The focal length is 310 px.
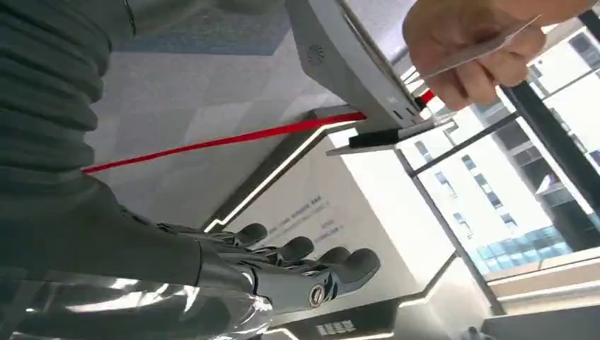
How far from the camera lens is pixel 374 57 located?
1.538 metres

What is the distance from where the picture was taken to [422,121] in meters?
1.226

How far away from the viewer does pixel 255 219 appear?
4.638m

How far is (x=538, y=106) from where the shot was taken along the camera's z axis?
2.632 meters

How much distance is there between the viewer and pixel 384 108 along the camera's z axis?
115.6 centimetres

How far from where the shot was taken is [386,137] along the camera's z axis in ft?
3.710

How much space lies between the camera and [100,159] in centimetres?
213.7

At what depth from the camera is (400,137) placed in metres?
1.070

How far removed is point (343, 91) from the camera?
1.263m
